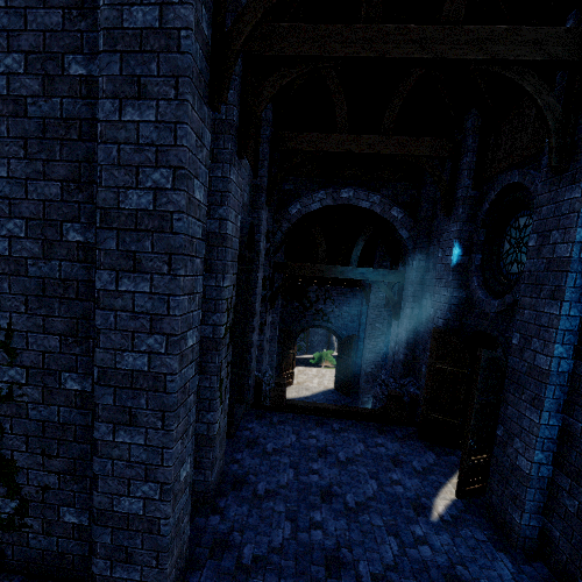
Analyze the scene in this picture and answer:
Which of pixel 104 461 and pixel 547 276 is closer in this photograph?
pixel 104 461

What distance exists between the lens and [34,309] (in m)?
3.70

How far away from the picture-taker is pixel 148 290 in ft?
11.0

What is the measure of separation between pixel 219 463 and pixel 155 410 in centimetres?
302

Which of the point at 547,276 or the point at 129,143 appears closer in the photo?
the point at 129,143

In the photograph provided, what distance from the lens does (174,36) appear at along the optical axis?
3239mm

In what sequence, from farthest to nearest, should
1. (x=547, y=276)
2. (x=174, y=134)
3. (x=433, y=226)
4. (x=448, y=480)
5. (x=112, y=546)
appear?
(x=433, y=226)
(x=448, y=480)
(x=547, y=276)
(x=112, y=546)
(x=174, y=134)

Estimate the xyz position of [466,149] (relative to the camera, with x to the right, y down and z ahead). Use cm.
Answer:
(384, -310, 890)

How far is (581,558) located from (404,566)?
2045mm

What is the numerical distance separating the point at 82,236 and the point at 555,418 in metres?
6.27

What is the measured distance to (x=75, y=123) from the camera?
141 inches

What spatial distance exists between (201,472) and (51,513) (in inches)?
81.9

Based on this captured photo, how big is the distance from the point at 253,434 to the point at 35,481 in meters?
4.86

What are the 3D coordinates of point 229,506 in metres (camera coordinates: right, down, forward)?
(-0.96, 3.37, 5.49)

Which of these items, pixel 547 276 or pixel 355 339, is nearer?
pixel 547 276

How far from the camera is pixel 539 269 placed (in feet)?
18.5

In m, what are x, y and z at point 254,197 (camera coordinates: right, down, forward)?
(-0.91, -2.18, 8.97)

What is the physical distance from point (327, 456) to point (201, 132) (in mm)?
6406

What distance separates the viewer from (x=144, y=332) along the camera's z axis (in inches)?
133

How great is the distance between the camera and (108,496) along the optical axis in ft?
11.4

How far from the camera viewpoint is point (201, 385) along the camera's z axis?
17.5ft

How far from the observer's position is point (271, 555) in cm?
460

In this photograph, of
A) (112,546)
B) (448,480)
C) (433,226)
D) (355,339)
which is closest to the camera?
(112,546)
